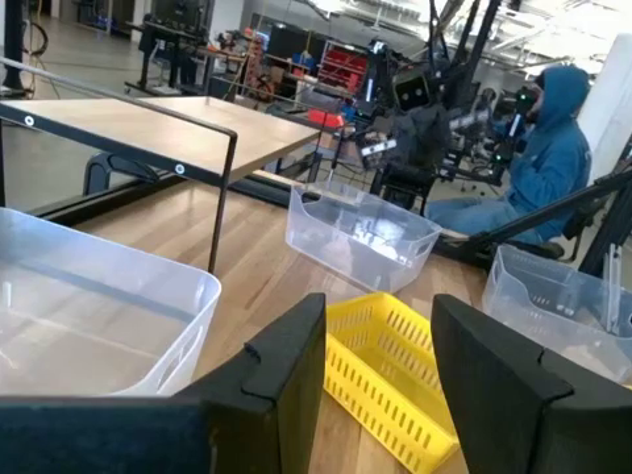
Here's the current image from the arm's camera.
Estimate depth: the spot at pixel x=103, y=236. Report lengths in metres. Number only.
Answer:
0.511
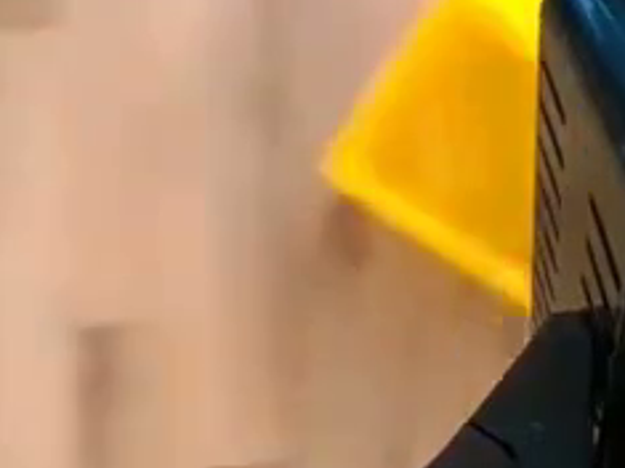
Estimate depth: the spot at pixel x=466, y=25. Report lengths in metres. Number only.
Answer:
0.362
